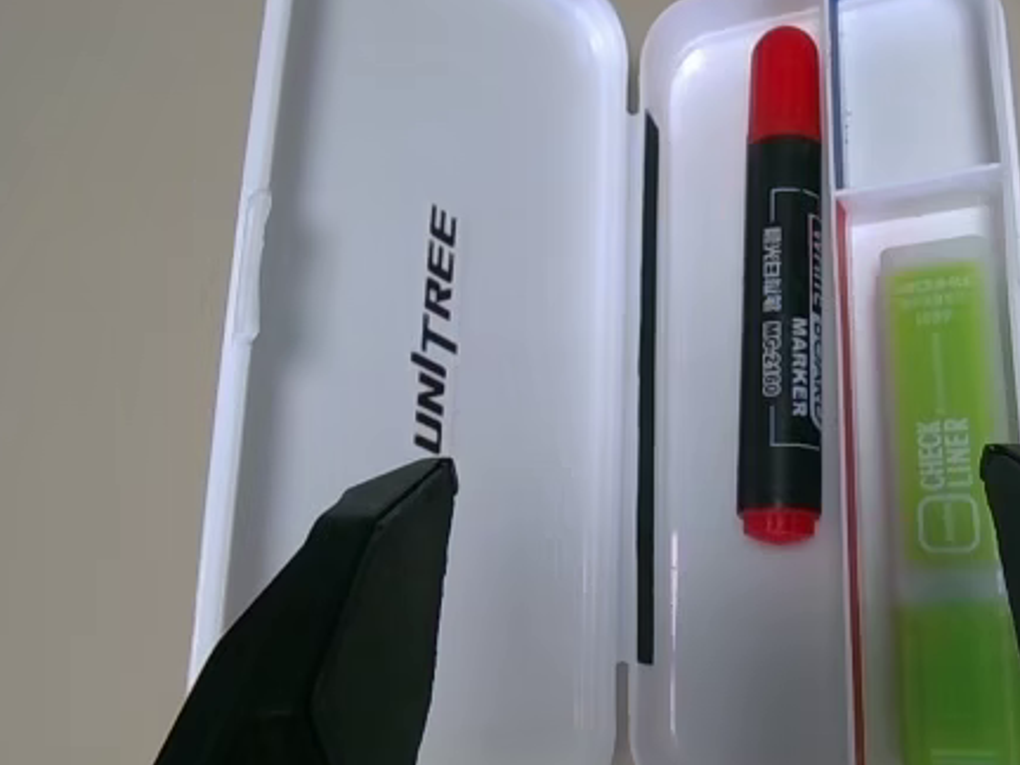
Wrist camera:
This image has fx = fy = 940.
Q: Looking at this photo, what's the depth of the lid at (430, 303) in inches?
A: 7.7 inches
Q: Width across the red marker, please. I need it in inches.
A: 0.7 inches
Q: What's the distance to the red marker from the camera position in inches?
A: 8.4 inches
